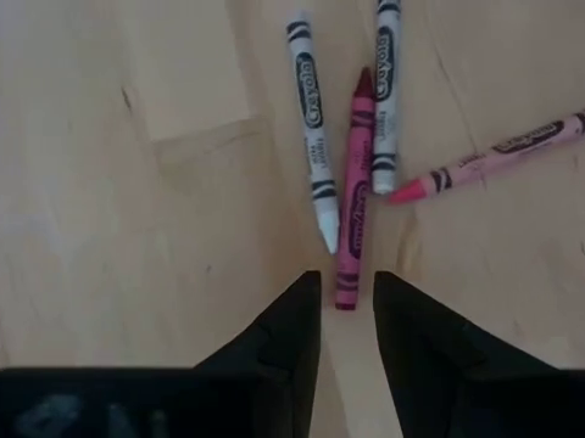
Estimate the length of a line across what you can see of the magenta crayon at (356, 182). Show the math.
True size ≈ 9.2 cm
Edges: (344, 310), (368, 70)
Apparent size = √((368 − 344)² + (310 − 70)²) = 241 px
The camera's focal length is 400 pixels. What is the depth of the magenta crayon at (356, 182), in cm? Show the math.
Distance from the camera = focal length × true size ÷ apparent size = 400 × 9.2 ÷ 241 = 15.3 cm
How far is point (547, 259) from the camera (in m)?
0.15
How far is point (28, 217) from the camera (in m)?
0.15
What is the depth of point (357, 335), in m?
0.15
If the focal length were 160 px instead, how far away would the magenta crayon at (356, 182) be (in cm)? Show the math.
Distance from the camera = focal length × true size ÷ apparent size = 160 × 9.2 ÷ 241 = 6.1 cm
